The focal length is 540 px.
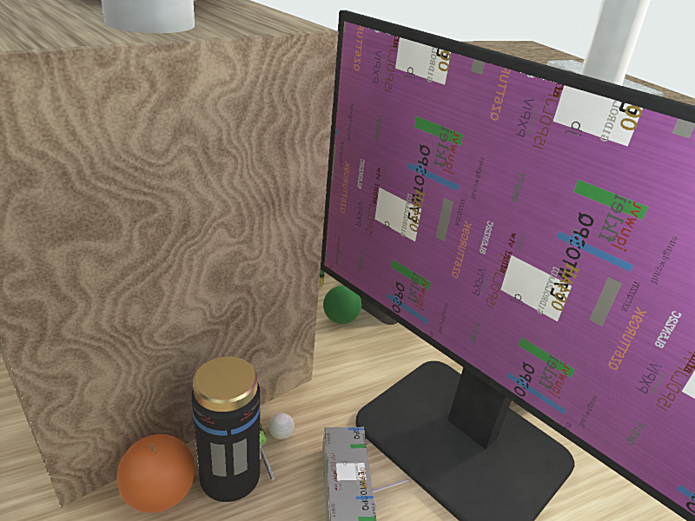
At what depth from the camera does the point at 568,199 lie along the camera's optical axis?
0.440 meters

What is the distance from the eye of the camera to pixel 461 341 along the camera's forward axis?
58.1 cm

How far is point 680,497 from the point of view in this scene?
458 millimetres

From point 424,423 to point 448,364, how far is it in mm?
125

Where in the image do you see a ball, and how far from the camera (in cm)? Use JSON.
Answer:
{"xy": [281, 425], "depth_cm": 60.8}

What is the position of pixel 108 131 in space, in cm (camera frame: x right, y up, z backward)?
(-17.1, 9.2, -38.5)

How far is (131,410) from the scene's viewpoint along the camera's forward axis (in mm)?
530

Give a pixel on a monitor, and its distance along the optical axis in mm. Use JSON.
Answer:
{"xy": [517, 266], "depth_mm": 497}

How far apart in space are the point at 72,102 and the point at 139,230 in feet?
0.374

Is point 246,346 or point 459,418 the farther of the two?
point 459,418

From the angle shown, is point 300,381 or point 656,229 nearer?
point 656,229

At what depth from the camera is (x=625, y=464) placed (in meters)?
0.486

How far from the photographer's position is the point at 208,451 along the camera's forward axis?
507 mm

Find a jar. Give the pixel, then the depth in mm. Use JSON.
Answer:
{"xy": [227, 427], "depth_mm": 485}

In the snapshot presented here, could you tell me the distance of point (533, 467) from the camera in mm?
611

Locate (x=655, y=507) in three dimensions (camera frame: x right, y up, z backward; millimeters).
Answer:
(339, -272, -594)

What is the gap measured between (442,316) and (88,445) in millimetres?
378

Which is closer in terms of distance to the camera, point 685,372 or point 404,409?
point 685,372

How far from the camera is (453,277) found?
559 millimetres

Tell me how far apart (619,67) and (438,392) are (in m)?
0.481
